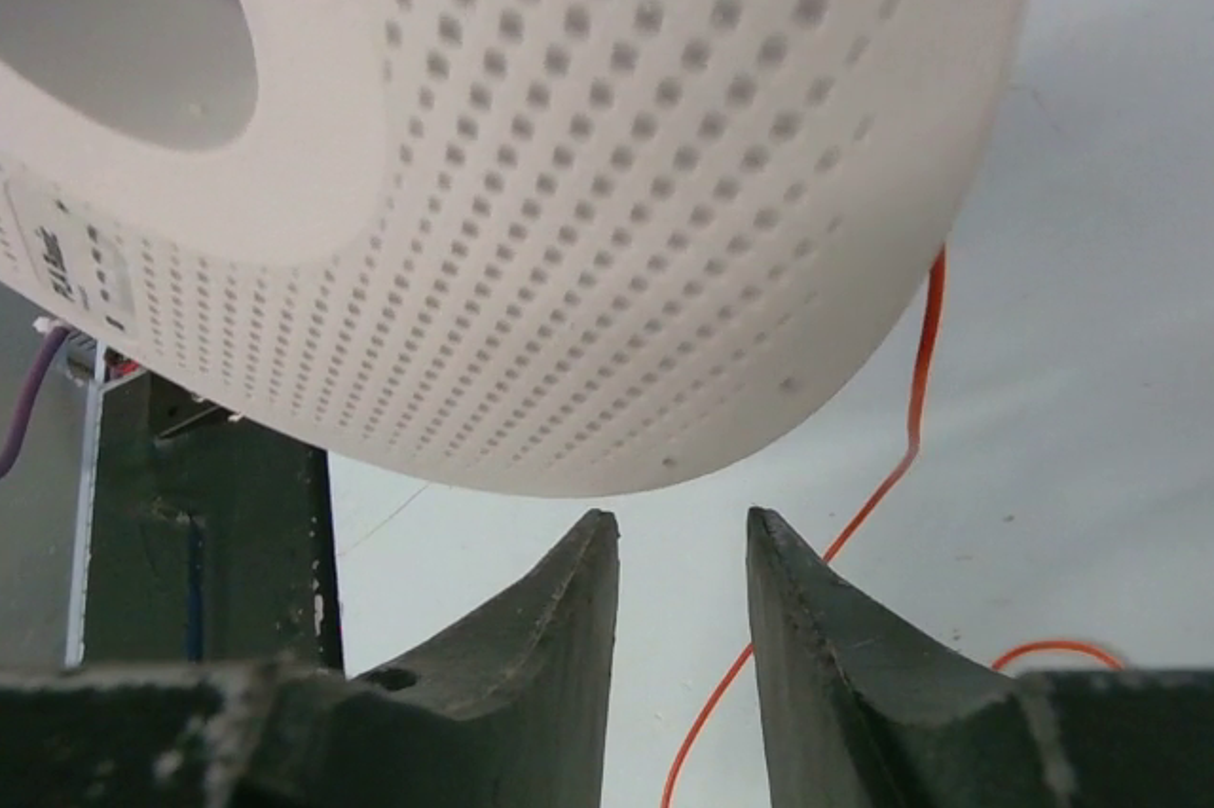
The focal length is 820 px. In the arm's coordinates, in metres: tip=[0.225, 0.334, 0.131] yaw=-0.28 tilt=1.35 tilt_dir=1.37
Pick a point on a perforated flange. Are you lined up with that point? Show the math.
Perforated flange: pixel (539, 222)
Going straight down, the gripper lands at: (681, 525)
Gap right in the image ≈ 0.008 m, after correcting for the viewing angle (in raw pixels, the point is left of the landing spot)
Gap up in the image ≈ 0.011 m
Image right, in the arm's axes = (cos(yaw), sin(yaw)) = (cos(-0.28), sin(-0.28)) = (0.961, -0.276)
Image up, in the arm's axes = (-sin(yaw), cos(yaw)) = (0.276, 0.961)
Move = gap right × image right + gap up × image up = 0.008 × (0.961, -0.276) + 0.011 × (0.276, 0.961) = (0.011, 0.008) m
New position = tip + move = (0.225, 0.334) + (0.011, 0.008) = (0.236, 0.342) m
Distance to move = √(0.011² + 0.008²) = 0.014 m
Lined up (within 0.02 m)? 0.014 < 0.02, so yes
